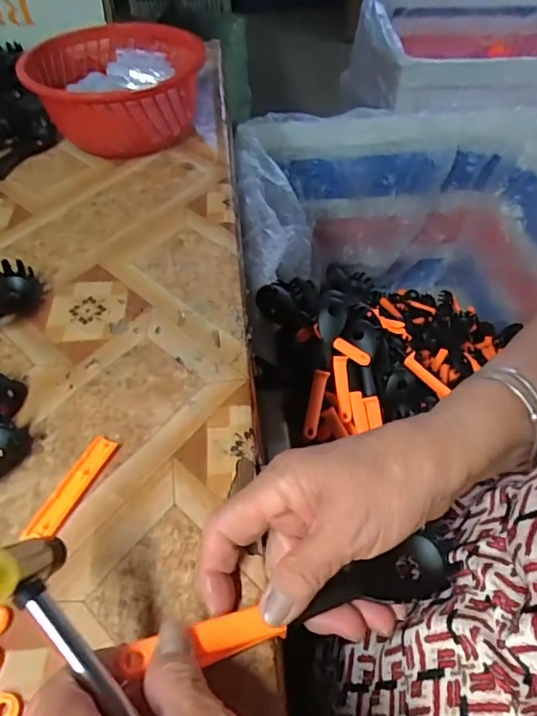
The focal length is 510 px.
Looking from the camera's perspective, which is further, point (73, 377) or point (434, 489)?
point (73, 377)

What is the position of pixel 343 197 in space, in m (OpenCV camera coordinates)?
(0.173, -0.371, 1.169)

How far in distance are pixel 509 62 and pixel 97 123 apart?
4.270ft

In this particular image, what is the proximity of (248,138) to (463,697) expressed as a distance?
3.310 feet

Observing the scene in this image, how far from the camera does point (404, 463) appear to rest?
23.9 cm

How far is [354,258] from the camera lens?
4.036ft

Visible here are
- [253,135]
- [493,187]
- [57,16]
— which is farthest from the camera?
[493,187]

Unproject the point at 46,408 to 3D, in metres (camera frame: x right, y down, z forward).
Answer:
(-0.144, 0.033, 0.328)

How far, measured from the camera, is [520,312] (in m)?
1.085

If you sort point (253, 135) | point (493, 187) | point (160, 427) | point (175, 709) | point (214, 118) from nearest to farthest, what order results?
1. point (175, 709)
2. point (160, 427)
3. point (214, 118)
4. point (253, 135)
5. point (493, 187)

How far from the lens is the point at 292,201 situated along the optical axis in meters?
0.937

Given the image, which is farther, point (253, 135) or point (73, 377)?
point (253, 135)

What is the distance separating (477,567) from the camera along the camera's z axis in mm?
245

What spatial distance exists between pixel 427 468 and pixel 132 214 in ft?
1.156

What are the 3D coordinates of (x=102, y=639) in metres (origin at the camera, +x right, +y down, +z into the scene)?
(-0.080, 0.135, 0.242)

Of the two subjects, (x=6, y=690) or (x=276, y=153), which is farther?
(x=276, y=153)

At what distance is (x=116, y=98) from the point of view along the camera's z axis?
1.511 ft

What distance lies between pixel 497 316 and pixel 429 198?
1.120 ft

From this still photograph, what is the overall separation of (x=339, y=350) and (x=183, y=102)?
315 millimetres

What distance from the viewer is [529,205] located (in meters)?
1.024

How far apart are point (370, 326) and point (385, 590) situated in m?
0.392

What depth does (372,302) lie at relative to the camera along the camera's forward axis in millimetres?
1391

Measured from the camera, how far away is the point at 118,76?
0.534 metres
